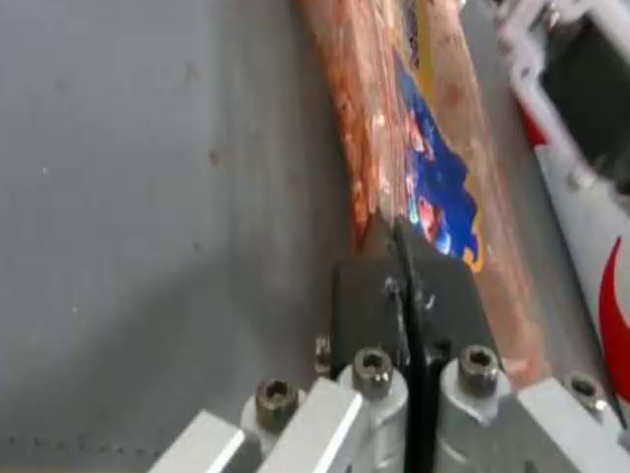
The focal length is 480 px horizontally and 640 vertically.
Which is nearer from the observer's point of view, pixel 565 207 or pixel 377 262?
pixel 377 262

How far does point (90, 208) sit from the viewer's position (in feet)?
0.377

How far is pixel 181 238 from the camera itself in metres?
0.130

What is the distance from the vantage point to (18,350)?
0.313 feet

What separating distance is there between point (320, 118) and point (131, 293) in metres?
0.103

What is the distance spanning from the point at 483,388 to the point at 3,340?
0.092 meters

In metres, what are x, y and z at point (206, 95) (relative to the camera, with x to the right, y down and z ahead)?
(-0.034, -0.033, 0.154)

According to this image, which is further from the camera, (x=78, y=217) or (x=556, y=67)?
(x=556, y=67)

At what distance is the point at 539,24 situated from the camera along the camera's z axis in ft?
0.506

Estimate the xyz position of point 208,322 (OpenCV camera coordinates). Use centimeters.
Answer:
(-2.7, 1.7, 12.7)

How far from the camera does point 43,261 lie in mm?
104

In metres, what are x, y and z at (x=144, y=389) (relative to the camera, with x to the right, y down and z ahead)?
(-0.038, 0.026, 0.110)

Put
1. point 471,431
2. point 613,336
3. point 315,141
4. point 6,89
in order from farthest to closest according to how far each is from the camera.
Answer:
point 613,336 → point 315,141 → point 6,89 → point 471,431

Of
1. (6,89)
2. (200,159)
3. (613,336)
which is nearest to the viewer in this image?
(6,89)

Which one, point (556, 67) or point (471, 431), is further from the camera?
point (556, 67)

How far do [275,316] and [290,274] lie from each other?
0.046 ft

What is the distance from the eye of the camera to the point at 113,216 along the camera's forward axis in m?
0.118

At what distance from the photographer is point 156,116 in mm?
137

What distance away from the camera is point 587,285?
37.1 centimetres

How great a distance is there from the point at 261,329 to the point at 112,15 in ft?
0.257

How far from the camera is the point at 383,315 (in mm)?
110

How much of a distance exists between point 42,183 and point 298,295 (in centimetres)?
7.4

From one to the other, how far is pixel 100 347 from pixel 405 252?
0.252ft
